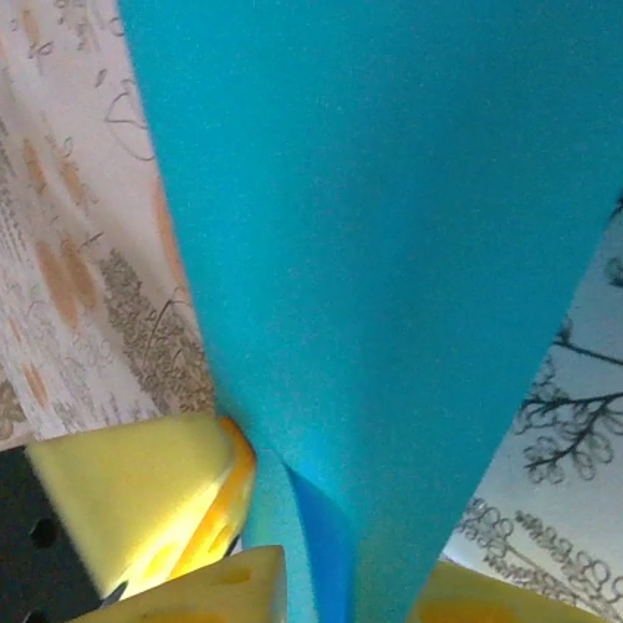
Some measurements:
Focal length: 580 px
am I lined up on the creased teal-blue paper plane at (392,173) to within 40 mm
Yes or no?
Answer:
No
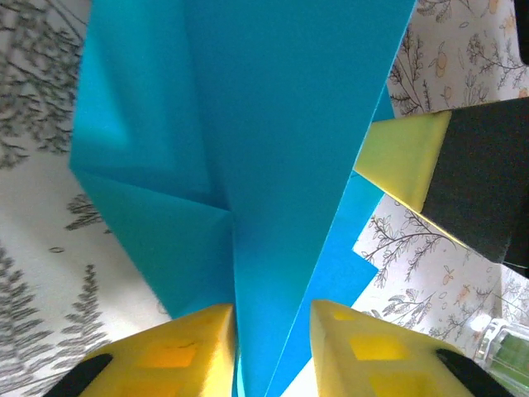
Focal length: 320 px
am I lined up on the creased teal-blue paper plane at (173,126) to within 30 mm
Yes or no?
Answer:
No
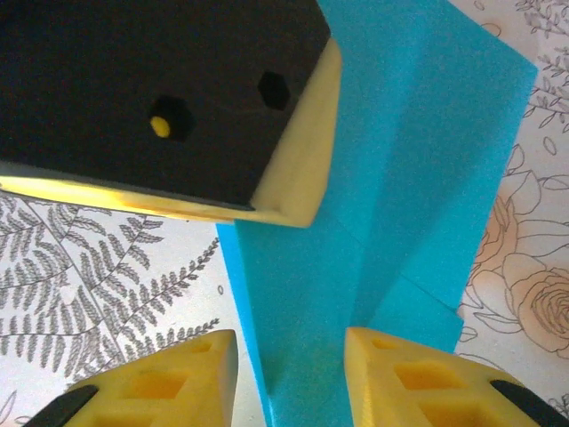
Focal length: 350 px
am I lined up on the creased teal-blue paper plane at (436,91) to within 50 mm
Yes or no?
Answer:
No
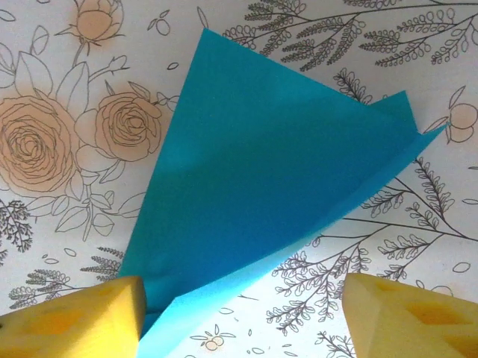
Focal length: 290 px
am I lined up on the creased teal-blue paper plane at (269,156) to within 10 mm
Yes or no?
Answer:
No
